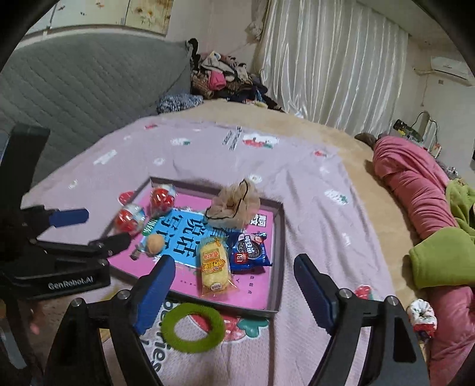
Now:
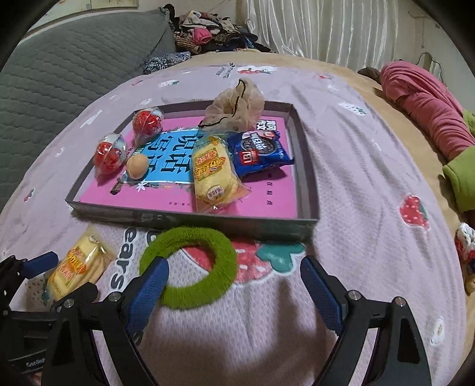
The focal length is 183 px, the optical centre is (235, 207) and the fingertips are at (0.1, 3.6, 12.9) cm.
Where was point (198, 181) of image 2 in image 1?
[205, 274]
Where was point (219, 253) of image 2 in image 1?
[214, 325]
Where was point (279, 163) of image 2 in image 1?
[261, 265]
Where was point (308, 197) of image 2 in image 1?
[276, 292]
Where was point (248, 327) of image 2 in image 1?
[228, 366]
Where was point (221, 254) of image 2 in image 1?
[215, 326]
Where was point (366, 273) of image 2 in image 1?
[307, 344]
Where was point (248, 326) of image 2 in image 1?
[228, 365]
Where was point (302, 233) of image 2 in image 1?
[267, 315]
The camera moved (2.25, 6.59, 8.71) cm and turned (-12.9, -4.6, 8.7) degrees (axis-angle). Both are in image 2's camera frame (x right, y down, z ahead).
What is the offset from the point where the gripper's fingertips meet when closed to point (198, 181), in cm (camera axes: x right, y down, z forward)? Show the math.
Same point in image 1: (205, 274)
Lens distortion: too large to triangulate
Estimated depth ≈ 16.8 cm
Right of the camera ≈ -3.5 cm
Down from the camera ≈ -2.5 cm
From the fingertips = (right, down, depth) - fingertips = (-3.5, -2.5, 16.8) - (0.1, 3.6, 12.9) = (-3.6, -6.1, 3.9) cm
Between the fingers? no
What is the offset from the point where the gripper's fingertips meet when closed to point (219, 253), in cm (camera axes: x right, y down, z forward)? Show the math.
Same point in image 1: (214, 325)
Lens distortion: large, but it has little effect on this depth
With the camera's turn undone = (214, 325) rotated by (12.9, 4.6, -8.7) degrees = (243, 274)
Parallax in x = 243 - 219 = 24 px
Pixels from centre = 243 - 235 = 8 px
Depth = (focal length · move right - pixels from centre · move ahead) / parallax = (183 · 2.25 - 8 · 8.71) / 24 = (411.75 - 69.68) / 24 = 342.07 / 24 = 14.3 cm
Right of the camera = (x - centre x) · depth / focal length = (219 - 235) · 14.3 / 183 = -1.3 cm
Down from the camera = (y - centre y) · depth / focal length = (253 - 207) · 14.3 / 183 = 3.6 cm
From the fingertips = (right, down, depth) - fingertips = (-1.3, 3.6, 14.3) - (0.1, 3.6, 12.9) = (-1.4, 0.0, 1.4) cm
Between the fingers? maybe
